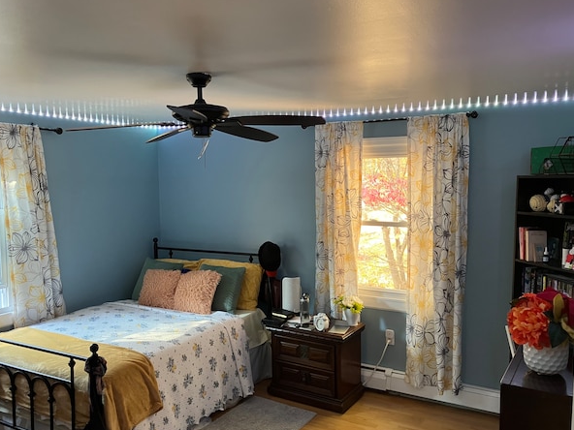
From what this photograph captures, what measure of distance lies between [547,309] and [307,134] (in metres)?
2.71

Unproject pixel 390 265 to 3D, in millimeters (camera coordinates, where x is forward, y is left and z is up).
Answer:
(4102, -845, -417)

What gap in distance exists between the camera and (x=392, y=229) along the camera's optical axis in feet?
13.4

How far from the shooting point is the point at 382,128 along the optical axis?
4004 millimetres

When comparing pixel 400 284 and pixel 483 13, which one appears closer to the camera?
pixel 483 13

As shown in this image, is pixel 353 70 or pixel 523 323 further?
pixel 353 70

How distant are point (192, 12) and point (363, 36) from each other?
0.64 meters

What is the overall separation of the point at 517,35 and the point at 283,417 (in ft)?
9.65

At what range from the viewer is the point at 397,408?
3.85 metres

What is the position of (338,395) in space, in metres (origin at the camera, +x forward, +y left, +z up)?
(3.78, -0.39, -1.37)

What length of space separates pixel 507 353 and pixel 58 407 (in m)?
3.03

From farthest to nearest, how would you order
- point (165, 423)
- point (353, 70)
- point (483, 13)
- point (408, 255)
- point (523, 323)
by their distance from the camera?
point (408, 255), point (165, 423), point (353, 70), point (523, 323), point (483, 13)

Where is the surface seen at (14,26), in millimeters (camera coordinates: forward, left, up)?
(1768, 968, 669)

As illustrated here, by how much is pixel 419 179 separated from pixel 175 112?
212cm

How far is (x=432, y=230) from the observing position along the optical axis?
3723 millimetres

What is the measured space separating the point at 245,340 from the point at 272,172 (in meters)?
1.48

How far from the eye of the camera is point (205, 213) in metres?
4.91

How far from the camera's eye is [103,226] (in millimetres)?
4563

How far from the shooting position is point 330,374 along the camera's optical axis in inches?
149

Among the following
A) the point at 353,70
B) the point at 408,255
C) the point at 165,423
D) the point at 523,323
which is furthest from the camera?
the point at 408,255

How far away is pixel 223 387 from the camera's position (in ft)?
12.4

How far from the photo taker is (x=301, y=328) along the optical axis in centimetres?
389

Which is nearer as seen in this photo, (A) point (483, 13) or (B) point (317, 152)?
(A) point (483, 13)
